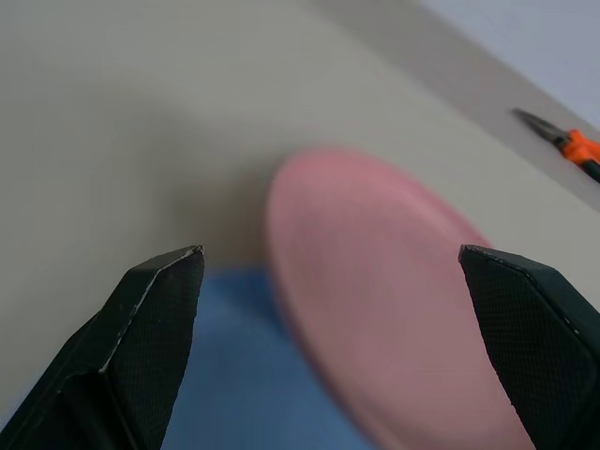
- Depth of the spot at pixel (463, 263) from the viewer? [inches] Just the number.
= 3.9
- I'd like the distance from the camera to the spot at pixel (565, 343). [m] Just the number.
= 0.063
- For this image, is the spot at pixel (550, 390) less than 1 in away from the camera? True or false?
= False.
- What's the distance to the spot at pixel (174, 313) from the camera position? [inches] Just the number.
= 3.1
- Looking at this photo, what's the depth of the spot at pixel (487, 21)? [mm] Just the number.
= 490
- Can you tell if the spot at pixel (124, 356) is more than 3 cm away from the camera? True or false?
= True.
